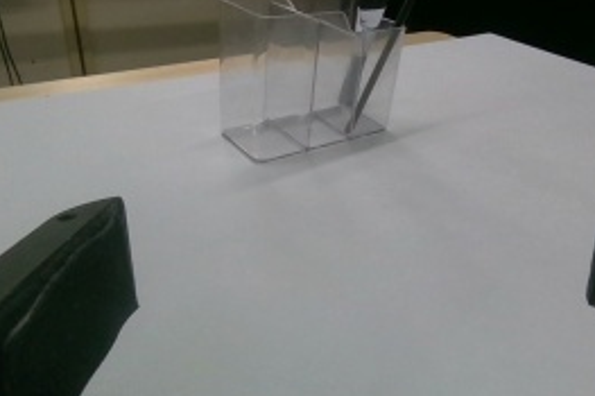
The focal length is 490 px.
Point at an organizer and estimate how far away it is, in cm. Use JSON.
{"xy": [297, 57], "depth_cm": 31.5}
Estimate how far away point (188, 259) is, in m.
0.25
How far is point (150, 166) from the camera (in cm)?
32.8
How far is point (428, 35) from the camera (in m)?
0.76
